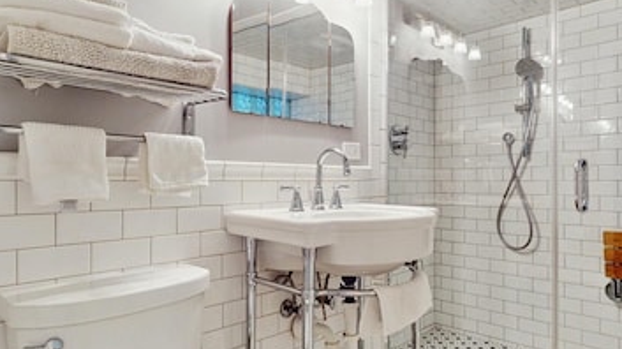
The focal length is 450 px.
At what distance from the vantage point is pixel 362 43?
6.93ft

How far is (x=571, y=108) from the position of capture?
2.28 m

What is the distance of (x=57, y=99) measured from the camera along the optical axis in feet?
3.77

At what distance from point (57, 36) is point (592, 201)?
2.42m

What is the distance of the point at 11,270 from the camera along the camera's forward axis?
103 centimetres

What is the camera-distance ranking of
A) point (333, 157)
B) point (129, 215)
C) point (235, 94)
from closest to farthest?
point (129, 215) < point (235, 94) < point (333, 157)

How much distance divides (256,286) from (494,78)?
64.3 inches

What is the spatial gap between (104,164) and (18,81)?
30 cm

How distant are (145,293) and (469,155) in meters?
1.87

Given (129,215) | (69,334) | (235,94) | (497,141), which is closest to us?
(69,334)

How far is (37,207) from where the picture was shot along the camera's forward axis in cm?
108

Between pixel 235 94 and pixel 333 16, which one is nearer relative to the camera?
pixel 235 94

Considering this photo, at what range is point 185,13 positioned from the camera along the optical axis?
4.72ft

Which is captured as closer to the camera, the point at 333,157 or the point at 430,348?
the point at 333,157

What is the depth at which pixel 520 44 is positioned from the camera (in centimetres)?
223

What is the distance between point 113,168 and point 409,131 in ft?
5.07

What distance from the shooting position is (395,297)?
54.8 inches

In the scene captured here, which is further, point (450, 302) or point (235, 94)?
point (450, 302)

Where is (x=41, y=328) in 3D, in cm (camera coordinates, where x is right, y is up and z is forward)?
(-56, -32, 92)

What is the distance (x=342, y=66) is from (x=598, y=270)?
5.44 feet

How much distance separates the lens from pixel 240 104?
5.20 feet

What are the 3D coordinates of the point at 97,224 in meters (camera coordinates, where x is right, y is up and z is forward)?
(-0.57, -0.13, 1.18)

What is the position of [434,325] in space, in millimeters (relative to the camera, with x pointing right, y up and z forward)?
(675, -829, 2454)
